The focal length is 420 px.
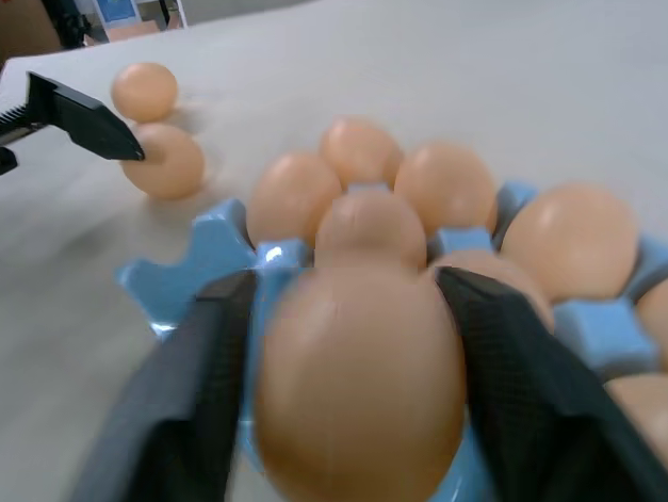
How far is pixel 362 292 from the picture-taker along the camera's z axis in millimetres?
81

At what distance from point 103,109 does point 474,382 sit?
21.0 centimetres

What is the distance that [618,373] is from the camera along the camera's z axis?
12.0 centimetres

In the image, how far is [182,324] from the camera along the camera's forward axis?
74 millimetres

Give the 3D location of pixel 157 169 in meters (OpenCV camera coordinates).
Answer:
(-0.094, -0.043, 0.221)

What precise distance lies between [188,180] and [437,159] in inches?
5.44

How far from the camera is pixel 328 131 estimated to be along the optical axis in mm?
202

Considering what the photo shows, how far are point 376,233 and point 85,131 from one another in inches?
6.40

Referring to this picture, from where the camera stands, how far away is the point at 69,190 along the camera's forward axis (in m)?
0.264

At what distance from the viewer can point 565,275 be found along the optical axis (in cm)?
14.2

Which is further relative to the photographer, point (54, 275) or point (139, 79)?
point (139, 79)

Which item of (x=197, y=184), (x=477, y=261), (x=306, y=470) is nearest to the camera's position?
(x=306, y=470)

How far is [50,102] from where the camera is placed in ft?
0.682

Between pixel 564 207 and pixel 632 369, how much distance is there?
5.5cm

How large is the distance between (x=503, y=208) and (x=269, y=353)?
0.133 m

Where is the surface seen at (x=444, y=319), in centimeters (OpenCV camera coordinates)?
(2.2, 1.4, 8.5)

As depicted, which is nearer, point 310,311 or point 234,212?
point 310,311

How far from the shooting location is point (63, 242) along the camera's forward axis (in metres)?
0.228

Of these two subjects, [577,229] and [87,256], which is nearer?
[577,229]

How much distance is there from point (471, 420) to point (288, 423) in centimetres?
3.5

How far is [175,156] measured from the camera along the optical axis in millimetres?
224

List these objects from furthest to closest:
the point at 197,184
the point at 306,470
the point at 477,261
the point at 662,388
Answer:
the point at 197,184 > the point at 477,261 > the point at 662,388 > the point at 306,470

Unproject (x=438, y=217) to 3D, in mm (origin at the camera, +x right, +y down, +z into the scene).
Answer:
(40, -13, 165)
